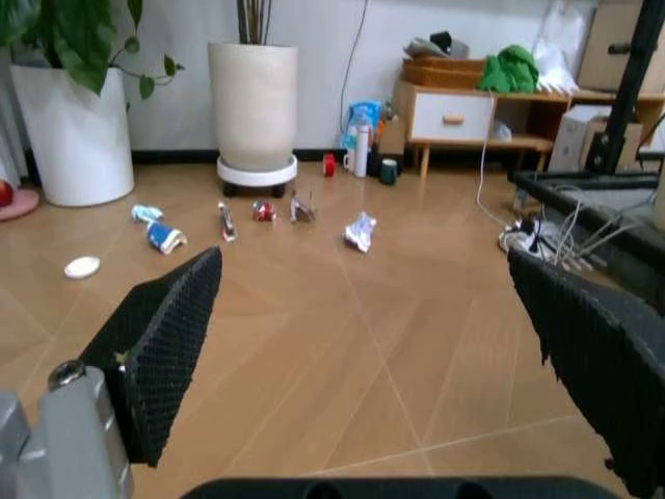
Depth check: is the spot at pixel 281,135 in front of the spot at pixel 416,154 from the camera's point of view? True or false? true
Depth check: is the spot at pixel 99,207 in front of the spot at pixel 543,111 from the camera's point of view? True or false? true
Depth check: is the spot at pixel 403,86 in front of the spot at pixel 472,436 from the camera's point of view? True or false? false
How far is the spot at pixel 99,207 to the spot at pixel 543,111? around 2.57 m
